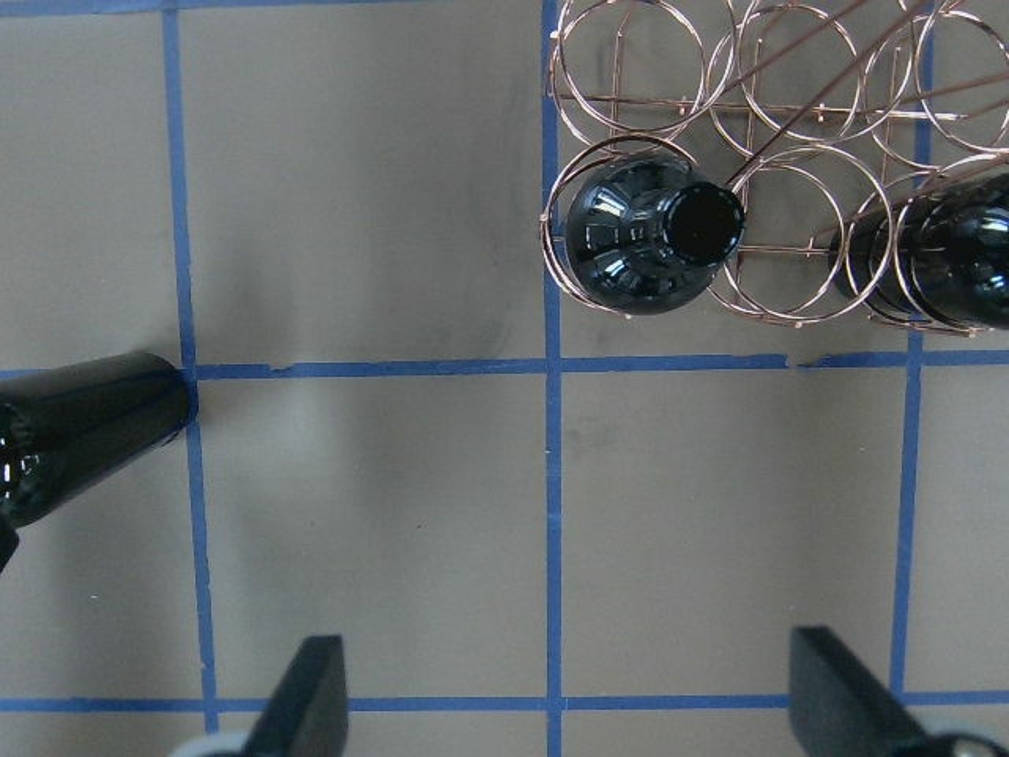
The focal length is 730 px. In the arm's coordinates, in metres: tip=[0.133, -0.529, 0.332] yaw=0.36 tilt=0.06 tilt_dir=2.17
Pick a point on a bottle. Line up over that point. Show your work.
Bottle: pixel (653, 229)
Spot straight below the gripper: (534, 437)
Gap right in the image ~ 0.037 m
Gap up in the image ~ 0.101 m
Image right, in the arm's axes = (cos(yaw), sin(yaw)) = (cos(0.36), sin(0.36)) = (0.936, 0.352)
Image up, in the arm's axes = (-sin(yaw), cos(yaw)) = (-0.352, 0.936)
Move = gap right * image right + gap up * image up = 0.037 * (0.936, 0.352) + 0.101 * (-0.352, 0.936) = (-0.001, 0.108) m
New position = tip + move = (0.133, -0.529) + (-0.001, 0.108) = (0.132, -0.421) m
Distance to move = sqrt((-0.001)**2 + 0.108**2) = 0.108 m
Lined up to begin with (within 0.02 m)? 0.108 >= 0.02, so no
